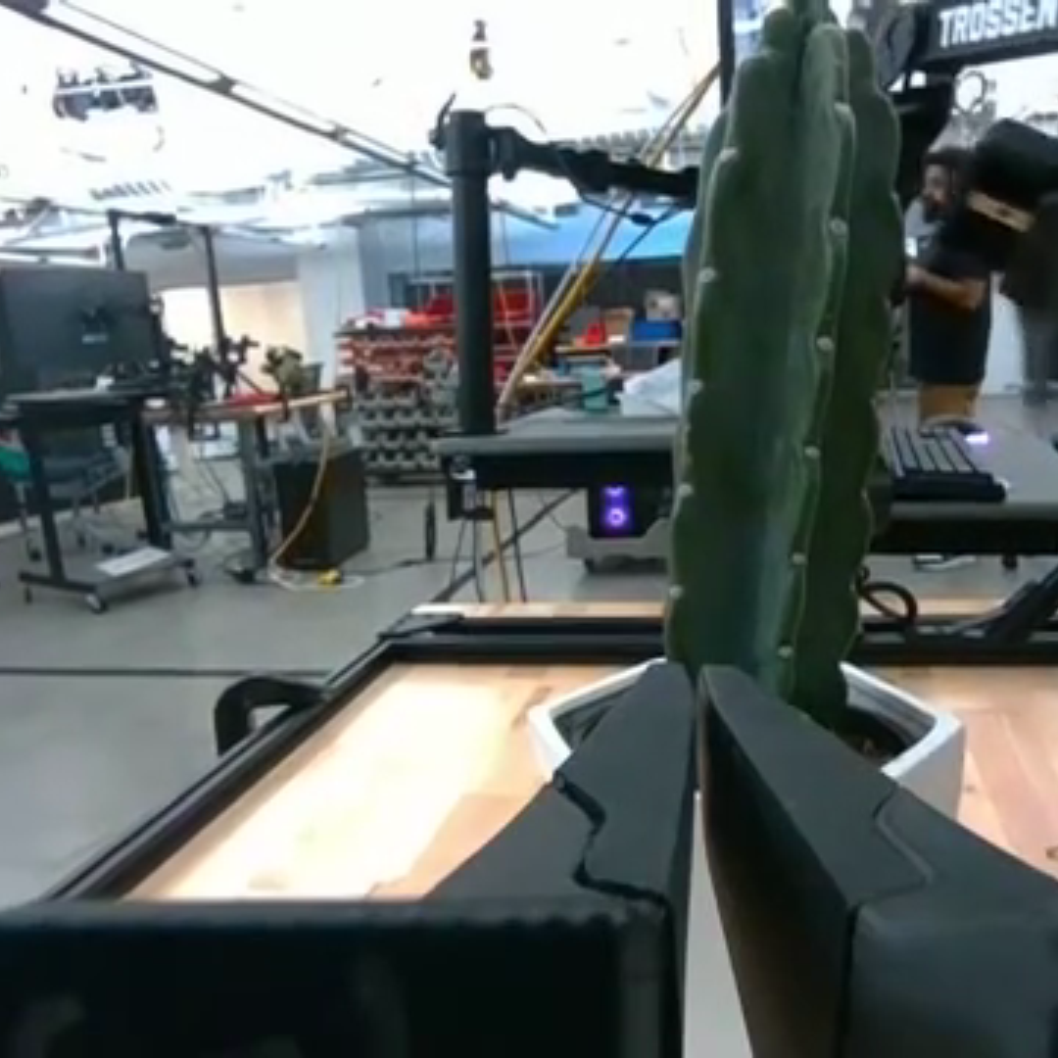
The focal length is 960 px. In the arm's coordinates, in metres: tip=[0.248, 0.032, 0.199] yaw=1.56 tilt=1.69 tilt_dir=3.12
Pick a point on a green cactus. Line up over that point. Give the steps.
Green cactus: at (792, 254)
Where the gripper would land: below the image
Offset right in the image ≈ 0.046 m
Offset up in the image ≈ 0.183 m
Image right, in the arm's axes = (cos(yaw), sin(yaw)) = (cos(1.56), sin(1.56)) = (0.011, 1.000)
Image up, in the arm's axes = (-sin(yaw), cos(yaw)) = (-1.000, 0.011)
Move = offset right × image right + offset up × image up = 0.046 × (0.011, 1.000) + 0.183 × (-1.000, 0.011) = (-0.182, 0.048) m
New position = tip + move = (0.248, 0.032) + (-0.182, 0.048) = (0.066, 0.080) m
Distance to move = √((-0.182)² + 0.048²) = 0.188 m
Already lined up (within 0.02 m)? 0.188 ≥ 0.02, so no
